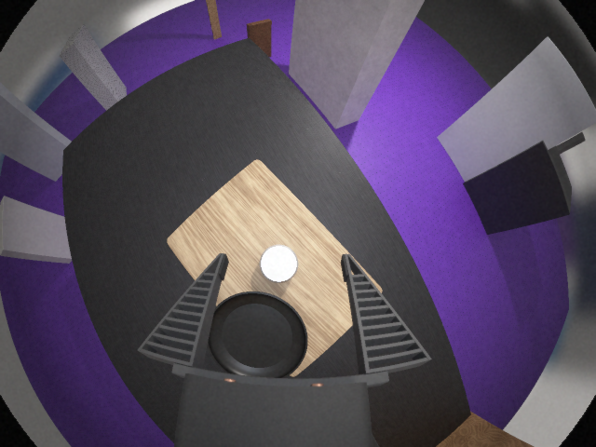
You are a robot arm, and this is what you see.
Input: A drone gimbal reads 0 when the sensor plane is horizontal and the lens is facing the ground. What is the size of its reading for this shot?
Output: About 12 deg
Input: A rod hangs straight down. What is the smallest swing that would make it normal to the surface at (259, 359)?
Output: About 0 deg
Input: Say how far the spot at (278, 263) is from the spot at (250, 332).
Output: About 7 inches
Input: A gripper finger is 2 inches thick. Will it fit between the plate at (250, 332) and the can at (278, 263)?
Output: No
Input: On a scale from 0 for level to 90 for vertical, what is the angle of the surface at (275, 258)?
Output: About 0 deg
